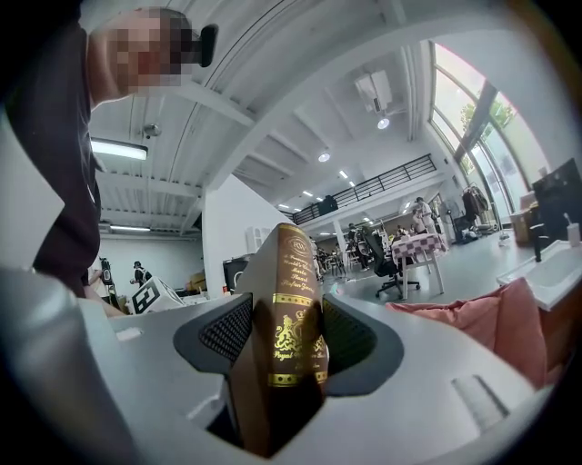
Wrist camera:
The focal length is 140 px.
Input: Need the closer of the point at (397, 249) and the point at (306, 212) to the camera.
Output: The point at (397, 249)
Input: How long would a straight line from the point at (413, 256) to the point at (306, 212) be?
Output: 21.7 ft
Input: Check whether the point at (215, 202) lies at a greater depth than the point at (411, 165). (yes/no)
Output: No
